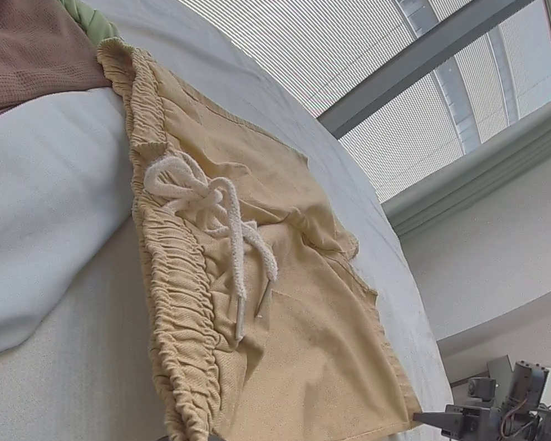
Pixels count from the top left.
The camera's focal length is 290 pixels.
- depth from camera for pixel column 184, row 320
Use inches. Just the number.
= 3.9
- Which is further into the scene, pixel column 374, row 77 or pixel column 106, row 202?
= pixel column 374, row 77
- distance from camera to pixel column 120, row 285 in inches? Just the number.
= 6.0
- Tell me the distance from the viewpoint to pixel column 113, row 43. Use inches. Just the number.
= 8.2
- closest to cam between pixel column 205, row 105 and pixel column 106, row 320?
= pixel column 106, row 320
- What's the 3D distance pixel column 184, row 320 to pixel column 106, row 202 in inches? Just the number.
= 4.3
